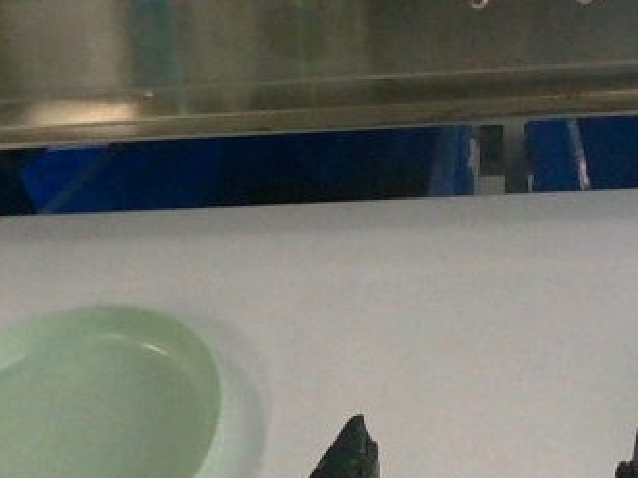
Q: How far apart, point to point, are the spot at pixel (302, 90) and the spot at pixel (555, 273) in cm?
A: 18.7 cm
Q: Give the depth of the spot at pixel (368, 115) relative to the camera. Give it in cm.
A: 49.5 cm
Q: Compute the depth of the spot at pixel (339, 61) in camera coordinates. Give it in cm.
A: 46.6 cm
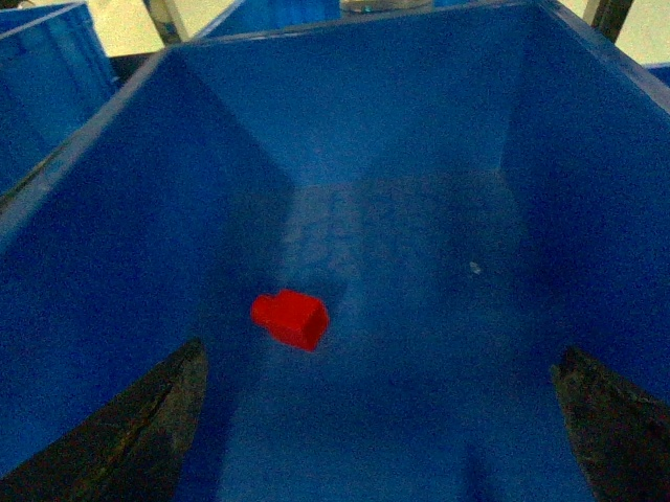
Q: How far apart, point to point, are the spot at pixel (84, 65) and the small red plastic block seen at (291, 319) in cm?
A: 72.0 cm
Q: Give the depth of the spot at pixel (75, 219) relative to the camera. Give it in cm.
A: 24.3 cm
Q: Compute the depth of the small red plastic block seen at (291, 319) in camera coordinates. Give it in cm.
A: 31.9 cm
